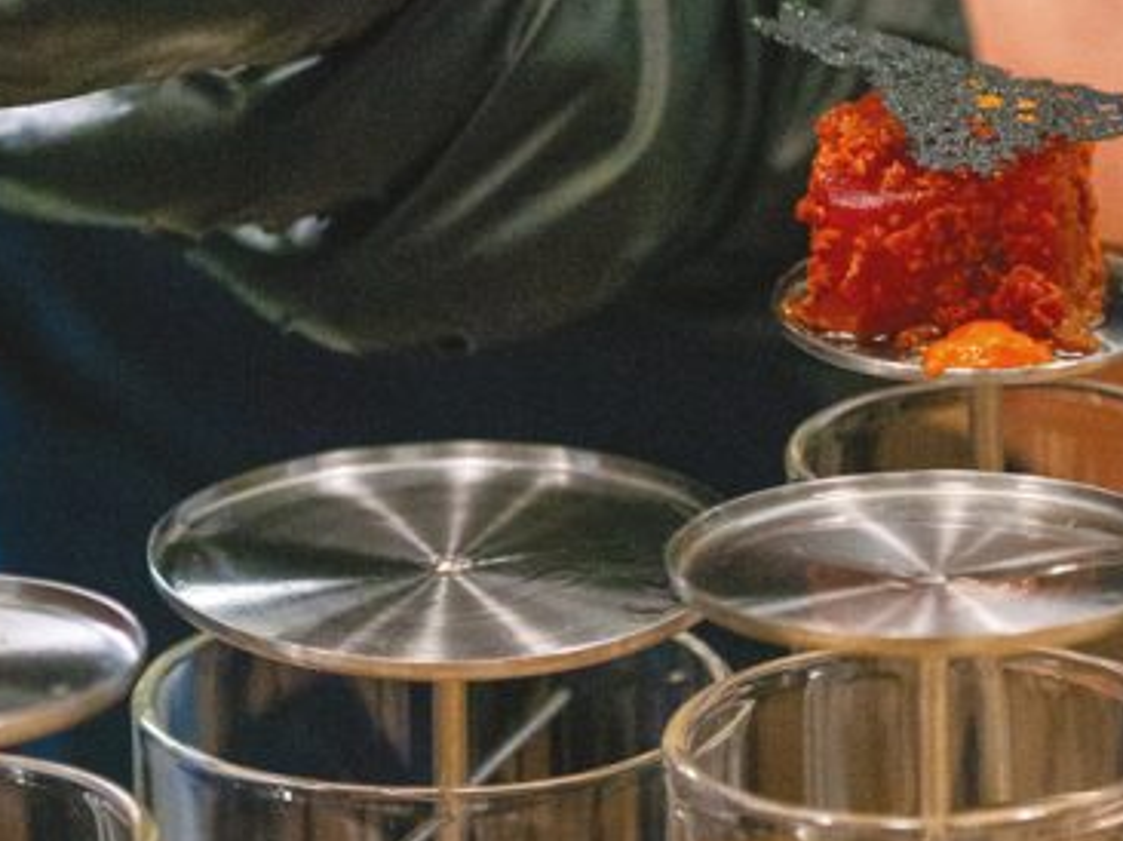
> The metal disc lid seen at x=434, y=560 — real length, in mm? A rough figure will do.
70
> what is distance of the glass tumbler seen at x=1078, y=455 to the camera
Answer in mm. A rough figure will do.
744
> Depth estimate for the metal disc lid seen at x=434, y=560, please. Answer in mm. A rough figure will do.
685
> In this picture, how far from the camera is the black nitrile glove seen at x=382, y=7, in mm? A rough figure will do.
790
